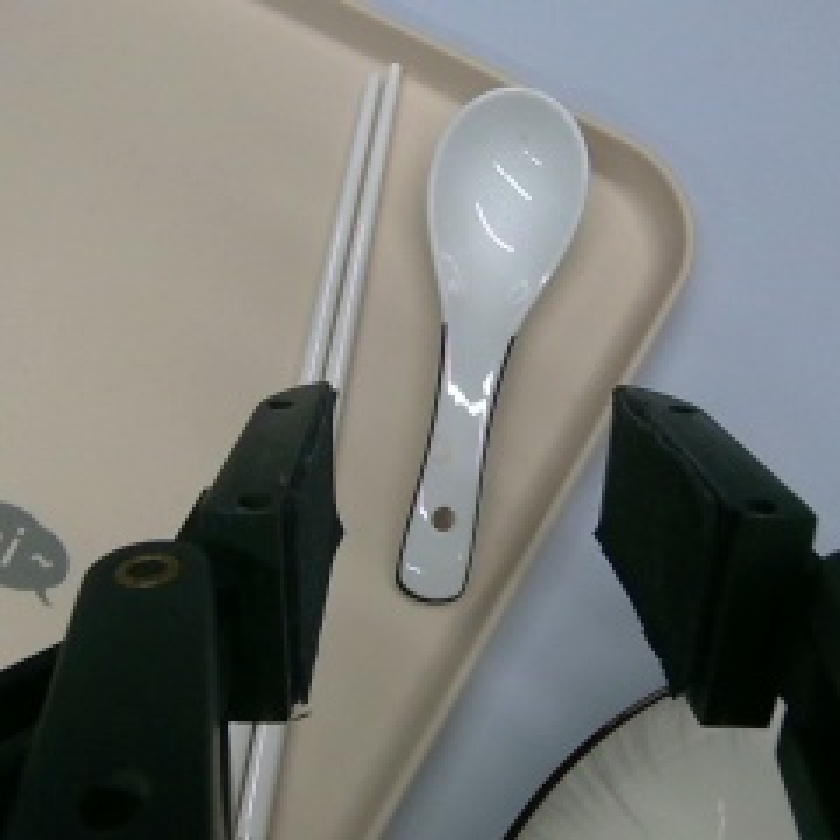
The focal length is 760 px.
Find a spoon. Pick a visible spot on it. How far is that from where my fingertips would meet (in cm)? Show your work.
Where the fingertips would meet: at (464, 464), depth ≈ 11.2 cm
Spoon: at (505, 183), depth ≈ 20.4 cm
Forward = object depth - fingertip depth = 20.4 - 11.2 = 9.2 cm
Right of the fingertips ≈ 1.8 cm
Down from the fingertips ≈ -7.0 cm
Total distance = √(forward² + right² + down²) = √(9.2² + 1.8² + (-7.0)²) = 11.7 cm
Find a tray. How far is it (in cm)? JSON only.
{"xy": [1, 190], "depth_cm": 21.9}
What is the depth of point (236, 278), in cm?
21.2
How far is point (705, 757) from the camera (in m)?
0.18
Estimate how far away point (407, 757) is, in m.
0.18
